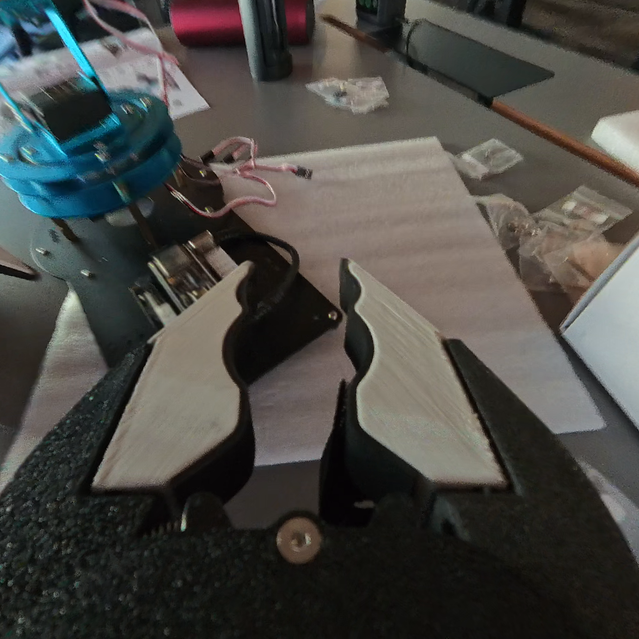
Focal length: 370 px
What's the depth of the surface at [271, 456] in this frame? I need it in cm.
19.5

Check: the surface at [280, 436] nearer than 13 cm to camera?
no

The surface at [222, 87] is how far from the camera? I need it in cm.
45.8

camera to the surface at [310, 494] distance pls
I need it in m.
0.186

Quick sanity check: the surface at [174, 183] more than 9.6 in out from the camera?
yes

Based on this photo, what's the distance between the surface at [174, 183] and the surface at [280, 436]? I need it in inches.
9.5

